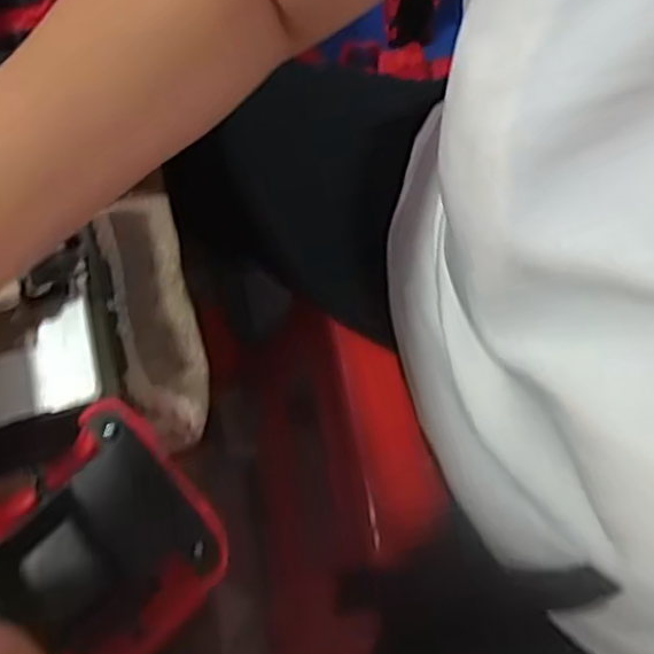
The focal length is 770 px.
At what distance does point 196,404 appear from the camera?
390 mm

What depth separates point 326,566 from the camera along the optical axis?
899mm

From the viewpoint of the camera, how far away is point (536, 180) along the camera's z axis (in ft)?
0.70

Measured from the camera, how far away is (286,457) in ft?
3.02

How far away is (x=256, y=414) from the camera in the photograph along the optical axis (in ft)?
3.02

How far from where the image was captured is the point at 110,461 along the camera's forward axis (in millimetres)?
314

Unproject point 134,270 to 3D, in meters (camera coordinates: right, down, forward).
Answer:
(-0.104, -0.033, 0.406)

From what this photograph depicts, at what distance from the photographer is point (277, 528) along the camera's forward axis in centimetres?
90.3

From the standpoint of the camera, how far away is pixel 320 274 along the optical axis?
0.64 metres

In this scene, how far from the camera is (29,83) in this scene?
20.9cm
